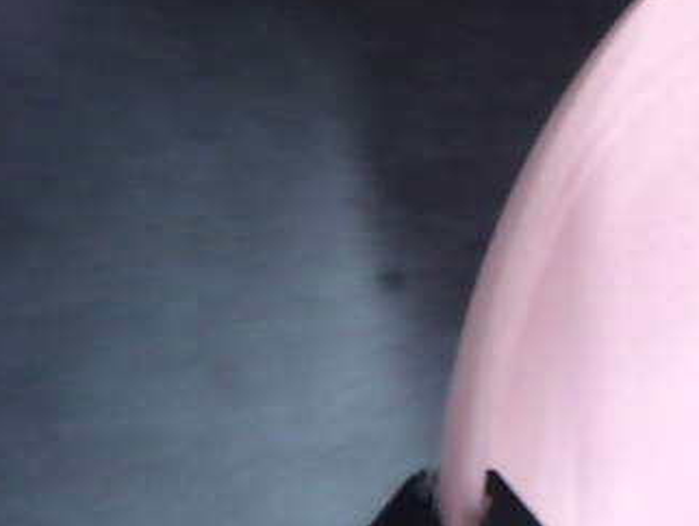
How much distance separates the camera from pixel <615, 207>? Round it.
Maybe 0.14 metres.
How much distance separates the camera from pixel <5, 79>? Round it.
Maybe 0.21 metres.
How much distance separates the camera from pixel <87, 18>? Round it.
Maybe 0.21 metres.
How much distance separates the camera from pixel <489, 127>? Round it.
Maybe 0.23 metres.
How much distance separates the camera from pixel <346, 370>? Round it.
Maybe 0.22 metres.
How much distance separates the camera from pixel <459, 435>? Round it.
Maybe 0.11 metres.
